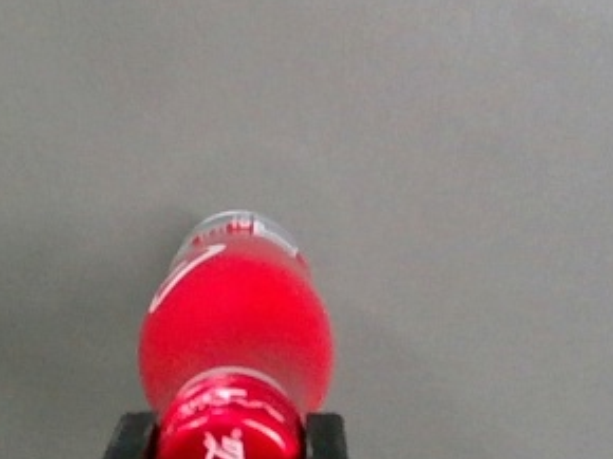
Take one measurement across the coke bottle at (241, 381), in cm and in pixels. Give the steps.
Actual span: about 4.2 cm
Edge pixels: (142, 381), (328, 381)
Apparent span = 328 - 142 = 186 px
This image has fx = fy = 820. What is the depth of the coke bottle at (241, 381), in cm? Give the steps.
Distance = focal length * actual span / apparent span = 820 * 4.2 / 186 = 18.5 cm
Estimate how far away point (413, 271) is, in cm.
39.3
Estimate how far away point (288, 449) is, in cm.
13.3
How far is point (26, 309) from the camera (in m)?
0.400
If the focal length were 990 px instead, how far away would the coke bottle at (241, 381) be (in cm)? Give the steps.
Distance = focal length * actual span / apparent span = 990 * 4.2 / 186 = 22.4 cm
